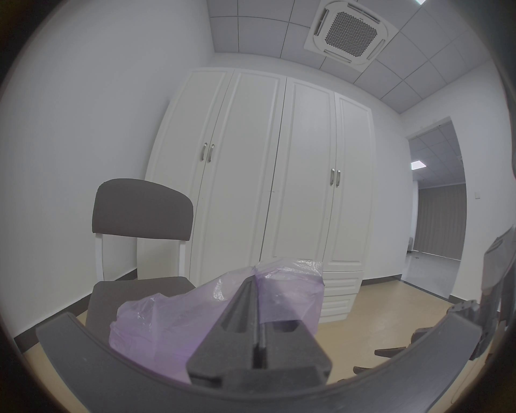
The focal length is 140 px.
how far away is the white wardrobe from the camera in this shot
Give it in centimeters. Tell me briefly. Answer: About 78 cm.
